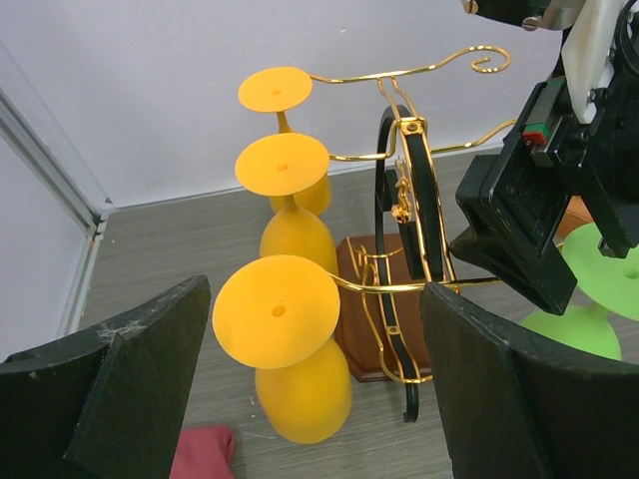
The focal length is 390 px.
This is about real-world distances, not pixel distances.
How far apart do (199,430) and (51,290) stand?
35.4 centimetres

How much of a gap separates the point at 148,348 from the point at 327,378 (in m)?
0.215

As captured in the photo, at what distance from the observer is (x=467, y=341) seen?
102mm

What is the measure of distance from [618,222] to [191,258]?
0.550 meters

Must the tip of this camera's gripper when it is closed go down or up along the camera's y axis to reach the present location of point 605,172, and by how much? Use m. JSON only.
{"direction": "up", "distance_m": 0.044}

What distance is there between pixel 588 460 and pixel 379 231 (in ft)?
1.473

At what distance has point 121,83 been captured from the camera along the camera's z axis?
548 mm

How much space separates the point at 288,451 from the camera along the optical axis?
1.390 feet

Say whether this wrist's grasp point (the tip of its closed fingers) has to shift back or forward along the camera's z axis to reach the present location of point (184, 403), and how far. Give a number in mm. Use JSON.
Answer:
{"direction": "back", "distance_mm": 26}

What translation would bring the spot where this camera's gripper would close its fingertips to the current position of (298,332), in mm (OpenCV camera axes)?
(-10, 33, 64)

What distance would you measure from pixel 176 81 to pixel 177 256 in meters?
0.261

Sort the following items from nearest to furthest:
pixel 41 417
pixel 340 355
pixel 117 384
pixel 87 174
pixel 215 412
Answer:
pixel 41 417
pixel 117 384
pixel 340 355
pixel 215 412
pixel 87 174

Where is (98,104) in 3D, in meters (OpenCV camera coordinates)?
(-0.323, -0.200, 0.566)

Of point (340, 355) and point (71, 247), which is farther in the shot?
point (71, 247)

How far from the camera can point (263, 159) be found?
32.2 centimetres

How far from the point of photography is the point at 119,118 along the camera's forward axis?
0.587 metres

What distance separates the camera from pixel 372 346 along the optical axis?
1.543 ft

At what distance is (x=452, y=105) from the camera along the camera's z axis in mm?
655

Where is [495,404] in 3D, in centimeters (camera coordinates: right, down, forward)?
(3.9, 3.6, 8.7)

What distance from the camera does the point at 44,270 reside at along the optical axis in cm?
58.7

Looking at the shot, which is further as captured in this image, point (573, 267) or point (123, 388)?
point (573, 267)

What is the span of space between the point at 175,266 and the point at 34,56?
333mm

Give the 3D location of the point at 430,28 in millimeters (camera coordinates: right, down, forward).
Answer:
(159, -304, 554)

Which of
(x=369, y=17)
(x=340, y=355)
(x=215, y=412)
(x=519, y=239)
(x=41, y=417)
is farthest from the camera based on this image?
(x=369, y=17)

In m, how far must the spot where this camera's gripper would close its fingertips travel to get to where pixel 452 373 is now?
0.059

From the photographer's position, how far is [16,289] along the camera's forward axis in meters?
0.526

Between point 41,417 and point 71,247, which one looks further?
point 71,247
